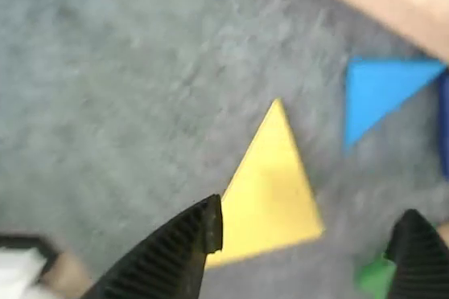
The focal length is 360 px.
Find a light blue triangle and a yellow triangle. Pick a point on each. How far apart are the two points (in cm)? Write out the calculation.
Light blue triangle: at (379, 90), depth ≈ 14.2 cm
Yellow triangle: at (265, 191), depth ≈ 16.8 cm
Difference across the image ≈ 6.0 cm
Depth difference = 16.8 - 14.2 = 2.6 cm
Distance = √(difference across the image² + depth difference²) = √(6.0² + 2.6²) = 6.5 cm
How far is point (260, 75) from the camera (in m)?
0.148
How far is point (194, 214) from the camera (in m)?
0.114
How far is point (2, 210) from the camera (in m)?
0.172
